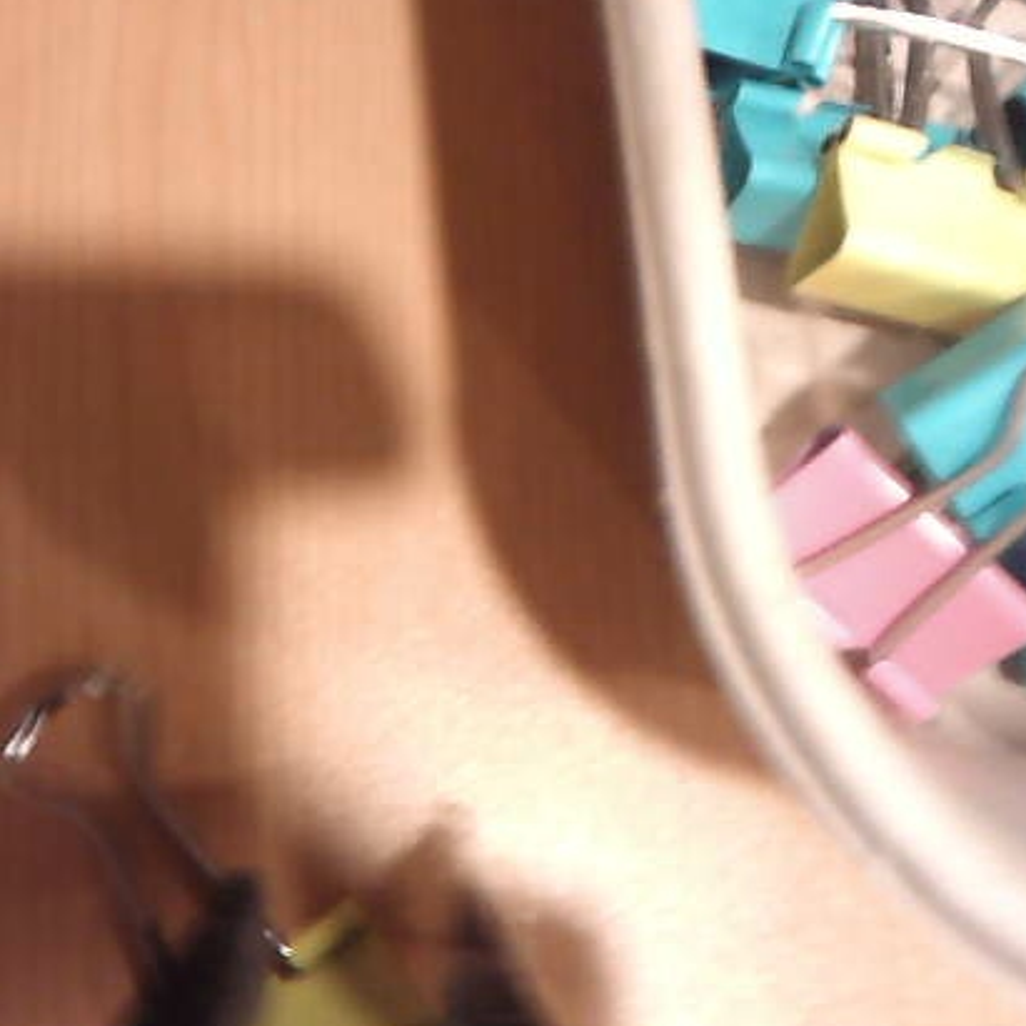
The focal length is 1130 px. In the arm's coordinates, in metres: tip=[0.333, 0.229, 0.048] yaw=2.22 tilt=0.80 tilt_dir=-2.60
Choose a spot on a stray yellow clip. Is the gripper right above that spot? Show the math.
Stray yellow clip: at (315, 1009)
Where the gripper would land: (343, 882)
Offset right in the picture ≈ -0.003 m
Offset up in the picture ≈ -0.010 m
Picture right, in the arm's axes = (cos(yaw), sin(yaw)) = (cos(2.22), sin(2.22)) = (-0.605, 0.797)
Picture up, in the arm's axes = (-sin(yaw), cos(yaw)) = (-0.797, -0.605)
Move = offset right × picture right + offset up × picture up = -0.003 × (-0.605, 0.797) + (-0.010) × (-0.797, -0.605) = (0.010, 0.004) m
Goal = tip + move = (0.333, 0.229) + (0.010, 0.004) = (0.343, 0.233) m
Length of the move = √(0.010² + 0.004²) = 0.011 m
Lined up (within 0.02 m)? 0.011 < 0.02, so yes
